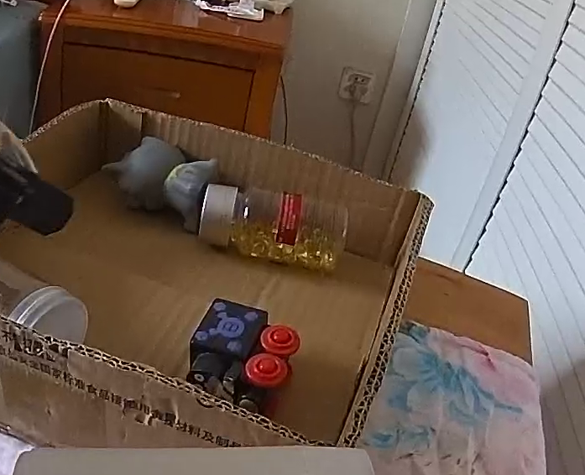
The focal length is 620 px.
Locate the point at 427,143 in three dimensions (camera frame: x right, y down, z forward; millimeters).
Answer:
(292, -208, 1322)

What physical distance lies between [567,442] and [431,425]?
0.244 meters

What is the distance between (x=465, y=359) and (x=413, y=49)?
4.056 feet

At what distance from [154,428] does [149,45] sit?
1015 millimetres

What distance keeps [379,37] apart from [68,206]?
1408 mm

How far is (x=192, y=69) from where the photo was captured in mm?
1155

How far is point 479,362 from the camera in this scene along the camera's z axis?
1.304 feet

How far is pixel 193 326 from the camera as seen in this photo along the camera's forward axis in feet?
1.120

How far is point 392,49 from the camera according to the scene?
151.9 centimetres

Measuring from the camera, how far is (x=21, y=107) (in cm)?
113.2

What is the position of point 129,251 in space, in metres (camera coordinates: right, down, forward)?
(-0.104, 0.008, 0.393)

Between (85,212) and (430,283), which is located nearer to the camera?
(85,212)

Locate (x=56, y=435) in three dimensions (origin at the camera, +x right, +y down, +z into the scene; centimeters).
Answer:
(-10.6, 8.8, 25.8)

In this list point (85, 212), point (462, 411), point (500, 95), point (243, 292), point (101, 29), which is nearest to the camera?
point (462, 411)

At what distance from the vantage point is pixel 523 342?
43.6 centimetres

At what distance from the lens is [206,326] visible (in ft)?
1.000

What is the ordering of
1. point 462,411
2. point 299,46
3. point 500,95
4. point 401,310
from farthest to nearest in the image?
point 299,46 > point 500,95 > point 462,411 > point 401,310

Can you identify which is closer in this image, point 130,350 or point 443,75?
point 130,350

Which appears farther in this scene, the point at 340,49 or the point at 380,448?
the point at 340,49

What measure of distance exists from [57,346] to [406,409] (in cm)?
20.6

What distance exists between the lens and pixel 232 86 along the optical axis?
1.173 meters

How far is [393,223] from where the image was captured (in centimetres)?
43.5
